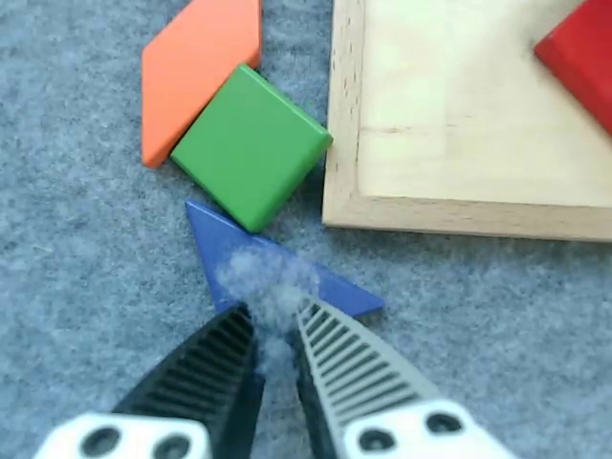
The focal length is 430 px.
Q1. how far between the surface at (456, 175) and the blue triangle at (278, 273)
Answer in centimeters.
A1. 6.0 centimeters

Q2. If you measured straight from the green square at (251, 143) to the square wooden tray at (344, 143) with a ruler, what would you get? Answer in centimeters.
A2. 2.8 centimeters

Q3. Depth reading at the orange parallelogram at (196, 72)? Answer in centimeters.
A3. 12.6 centimeters

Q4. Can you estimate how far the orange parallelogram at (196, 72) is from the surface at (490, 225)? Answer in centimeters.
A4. 9.5 centimeters

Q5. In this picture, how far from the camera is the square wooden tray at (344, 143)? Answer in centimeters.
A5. 12.8 centimeters

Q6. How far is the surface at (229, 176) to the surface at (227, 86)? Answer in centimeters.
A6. 2.6 centimeters

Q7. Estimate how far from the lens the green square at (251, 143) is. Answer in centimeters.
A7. 11.9 centimeters

